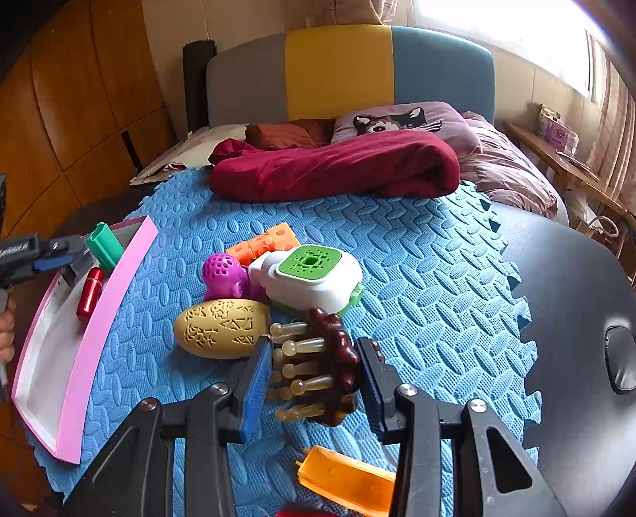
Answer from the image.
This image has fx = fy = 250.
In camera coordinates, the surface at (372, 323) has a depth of 17.3 cm.
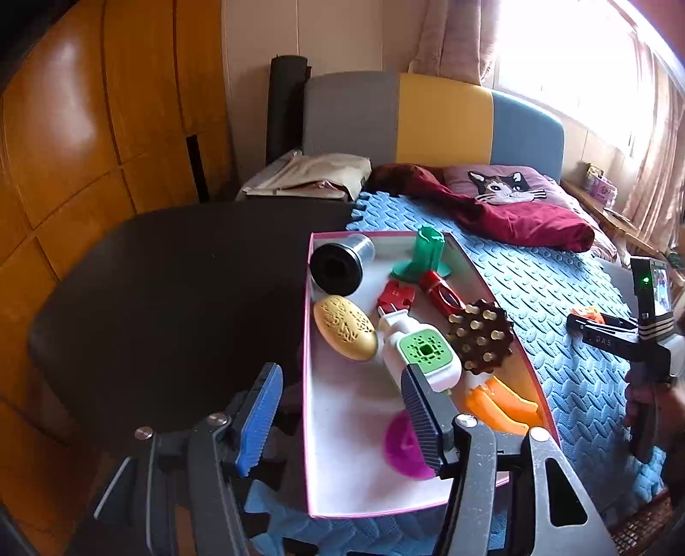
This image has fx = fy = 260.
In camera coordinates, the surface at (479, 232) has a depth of 39.2 cm.
